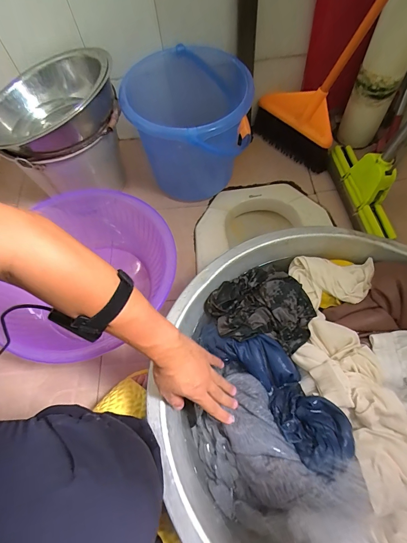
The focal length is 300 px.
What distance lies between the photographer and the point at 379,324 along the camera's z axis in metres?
0.56

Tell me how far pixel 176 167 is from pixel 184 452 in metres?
0.67

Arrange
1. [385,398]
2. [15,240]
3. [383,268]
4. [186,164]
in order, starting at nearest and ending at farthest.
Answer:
[15,240], [385,398], [383,268], [186,164]

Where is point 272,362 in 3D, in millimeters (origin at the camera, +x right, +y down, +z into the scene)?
(126, 165, 543)

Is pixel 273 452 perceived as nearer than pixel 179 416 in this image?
Yes

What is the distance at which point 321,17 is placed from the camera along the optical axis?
2.457ft

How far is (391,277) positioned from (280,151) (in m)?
0.57

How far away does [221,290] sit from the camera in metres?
0.61

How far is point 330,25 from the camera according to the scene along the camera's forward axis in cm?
76.4

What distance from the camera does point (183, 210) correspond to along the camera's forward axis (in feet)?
2.94

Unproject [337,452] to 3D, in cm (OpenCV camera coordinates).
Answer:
(19.9, 26.9, 44.4)

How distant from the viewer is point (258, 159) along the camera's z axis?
100.4cm

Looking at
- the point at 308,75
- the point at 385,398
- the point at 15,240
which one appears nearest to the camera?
the point at 15,240

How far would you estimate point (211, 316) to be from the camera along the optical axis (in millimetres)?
611

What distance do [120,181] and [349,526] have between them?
902 millimetres

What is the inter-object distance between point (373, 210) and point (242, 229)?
14.48 inches

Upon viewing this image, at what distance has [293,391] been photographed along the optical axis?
0.53 meters

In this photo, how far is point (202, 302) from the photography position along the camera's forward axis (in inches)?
23.78

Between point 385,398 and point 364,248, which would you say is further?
point 364,248

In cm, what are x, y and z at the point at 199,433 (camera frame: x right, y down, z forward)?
(-0.7, 28.9, 53.3)

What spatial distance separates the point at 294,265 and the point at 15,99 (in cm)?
78.7

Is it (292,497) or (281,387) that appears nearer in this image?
(292,497)

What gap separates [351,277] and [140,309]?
1.467 ft
